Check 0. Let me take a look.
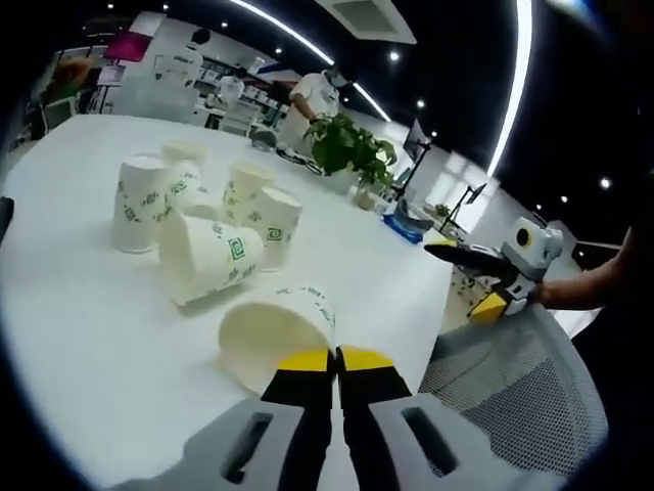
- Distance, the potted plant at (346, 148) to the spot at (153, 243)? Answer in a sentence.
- Between the potted plant at (346, 148) and the spot at (153, 243), the distance is 2.2 ft.
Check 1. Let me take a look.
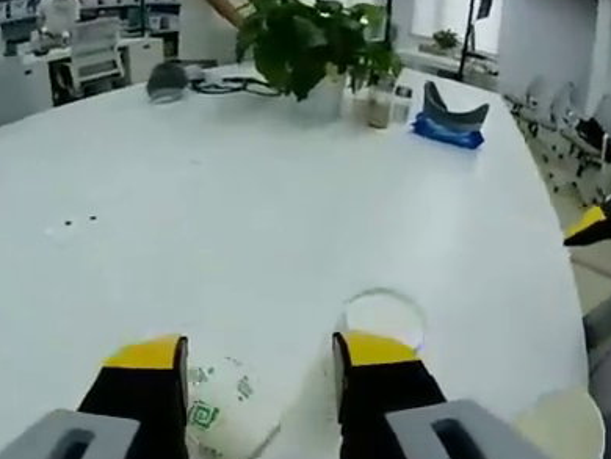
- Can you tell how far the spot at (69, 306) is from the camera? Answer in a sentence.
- The image puts the spot at (69, 306) at a depth of 0.8 ft.
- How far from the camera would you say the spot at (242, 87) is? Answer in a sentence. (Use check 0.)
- From where the picture was taken, the spot at (242, 87) is about 10.0 ft away.
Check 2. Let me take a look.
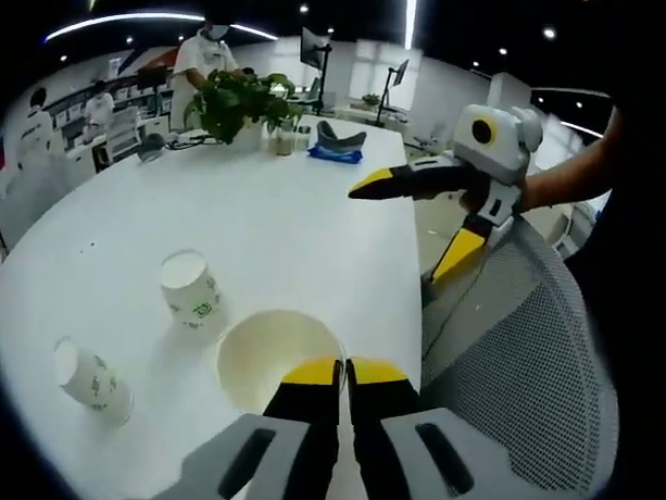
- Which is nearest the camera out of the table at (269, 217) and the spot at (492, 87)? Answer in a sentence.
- Measured from the camera, the closer of the table at (269, 217) and the spot at (492, 87) is the table at (269, 217).
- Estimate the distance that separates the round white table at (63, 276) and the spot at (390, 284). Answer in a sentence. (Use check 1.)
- The estimated distance from the spot at (390, 284) to the round white table at (63, 276) is 1.1 ft.
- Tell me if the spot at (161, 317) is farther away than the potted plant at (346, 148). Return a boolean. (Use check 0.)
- False
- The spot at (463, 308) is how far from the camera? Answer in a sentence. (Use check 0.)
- Relative to the camera, the spot at (463, 308) sits at a depth of 9.6 ft.
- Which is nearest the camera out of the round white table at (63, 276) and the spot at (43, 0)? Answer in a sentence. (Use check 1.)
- Of the round white table at (63, 276) and the spot at (43, 0), the shallower in depth is the round white table at (63, 276).
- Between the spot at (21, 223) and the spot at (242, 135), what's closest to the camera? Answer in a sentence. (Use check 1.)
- Of the spot at (21, 223) and the spot at (242, 135), nearest the camera position is the spot at (21, 223).
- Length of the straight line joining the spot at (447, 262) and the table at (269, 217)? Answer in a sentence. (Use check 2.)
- As the crow flies, the spot at (447, 262) to the table at (269, 217) is 1.1 ft.
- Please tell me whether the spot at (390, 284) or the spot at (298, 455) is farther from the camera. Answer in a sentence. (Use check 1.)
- Between the spot at (390, 284) and the spot at (298, 455), the object deeper in the scene is the spot at (390, 284).
